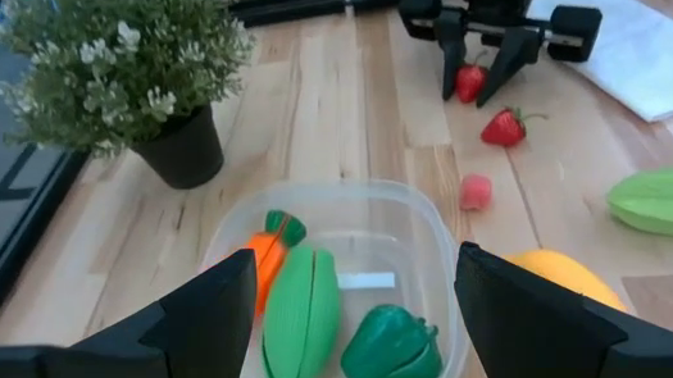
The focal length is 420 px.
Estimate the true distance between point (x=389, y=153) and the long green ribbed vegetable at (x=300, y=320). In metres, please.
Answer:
0.203
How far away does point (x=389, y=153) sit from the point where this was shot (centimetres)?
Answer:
39.8
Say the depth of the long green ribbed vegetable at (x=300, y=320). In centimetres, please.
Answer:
24.5
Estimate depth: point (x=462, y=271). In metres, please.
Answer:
0.103
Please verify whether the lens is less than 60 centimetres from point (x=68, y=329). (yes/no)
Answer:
yes
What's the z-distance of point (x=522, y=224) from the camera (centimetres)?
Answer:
32.5
